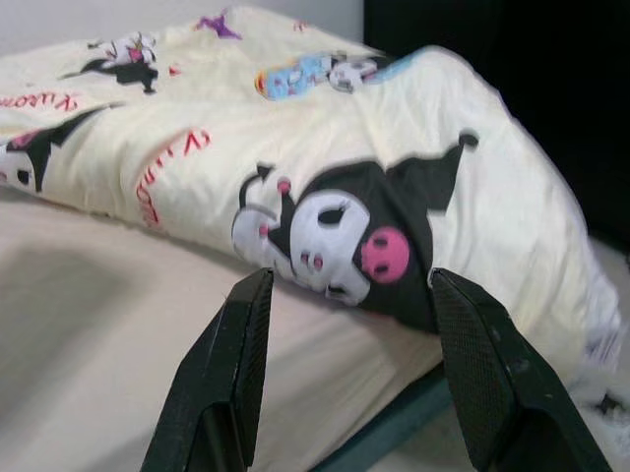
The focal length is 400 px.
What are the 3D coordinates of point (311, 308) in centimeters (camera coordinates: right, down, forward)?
(-0.2, 6.7, 34.9)

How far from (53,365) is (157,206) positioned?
6.12 inches

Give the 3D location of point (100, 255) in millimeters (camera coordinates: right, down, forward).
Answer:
(-215, 24, 405)

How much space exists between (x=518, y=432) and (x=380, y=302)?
0.801 feet

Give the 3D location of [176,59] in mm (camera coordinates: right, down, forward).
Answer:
(-255, -319, 743)

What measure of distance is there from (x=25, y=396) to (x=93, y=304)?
0.275ft

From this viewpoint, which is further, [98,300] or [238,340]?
[98,300]

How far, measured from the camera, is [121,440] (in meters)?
0.275

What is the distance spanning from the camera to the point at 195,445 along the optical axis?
61 millimetres

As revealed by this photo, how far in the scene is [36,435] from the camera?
278 mm

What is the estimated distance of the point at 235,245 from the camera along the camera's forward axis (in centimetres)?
34.9

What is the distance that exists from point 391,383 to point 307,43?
2.081 feet

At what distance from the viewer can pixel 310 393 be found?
0.340m

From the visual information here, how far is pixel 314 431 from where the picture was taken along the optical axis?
0.371 meters

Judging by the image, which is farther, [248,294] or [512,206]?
[512,206]

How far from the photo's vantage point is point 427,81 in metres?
0.405

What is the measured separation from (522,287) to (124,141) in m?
0.375

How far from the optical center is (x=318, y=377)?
33.8 cm

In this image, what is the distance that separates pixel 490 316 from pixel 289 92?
592 millimetres

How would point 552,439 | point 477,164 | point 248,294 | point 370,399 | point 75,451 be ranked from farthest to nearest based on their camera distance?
point 370,399
point 477,164
point 75,451
point 248,294
point 552,439

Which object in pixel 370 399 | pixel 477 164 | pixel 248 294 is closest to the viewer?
pixel 248 294

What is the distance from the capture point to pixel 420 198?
1.017 feet

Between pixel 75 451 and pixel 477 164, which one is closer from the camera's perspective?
pixel 75 451
